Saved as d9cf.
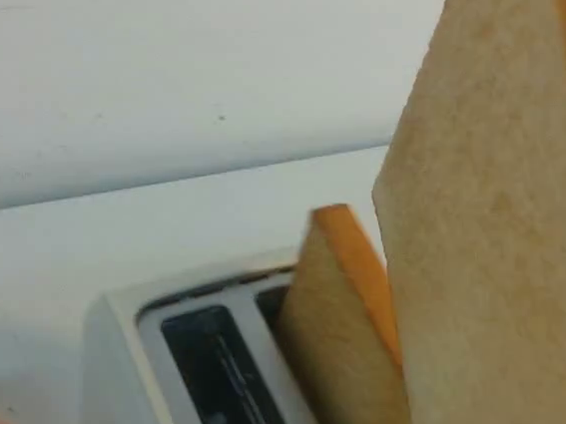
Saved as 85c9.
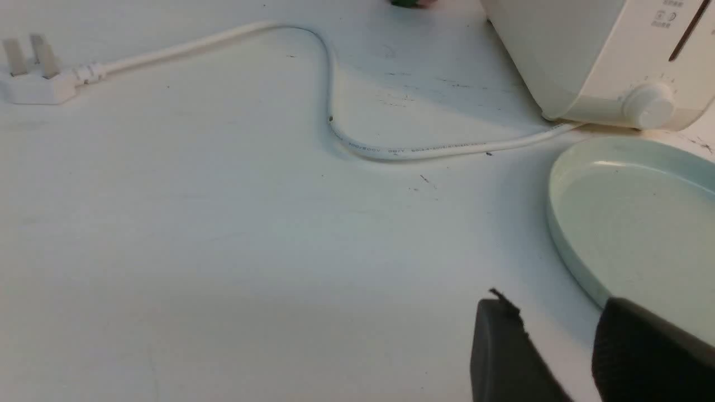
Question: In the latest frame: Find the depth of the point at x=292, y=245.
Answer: Somewhere near 25.8 centimeters.

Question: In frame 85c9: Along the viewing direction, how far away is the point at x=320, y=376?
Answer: It's roughly 21.0 centimeters from the lens.

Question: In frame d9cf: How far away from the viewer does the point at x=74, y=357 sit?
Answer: 55.9 centimeters, roughly.

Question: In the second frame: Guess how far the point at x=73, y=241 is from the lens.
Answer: I'd say 23.6 centimeters.

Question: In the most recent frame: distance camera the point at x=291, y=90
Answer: Its depth is about 36.0 centimeters.

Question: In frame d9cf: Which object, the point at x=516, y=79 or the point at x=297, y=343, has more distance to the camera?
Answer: Looks like the point at x=297, y=343.

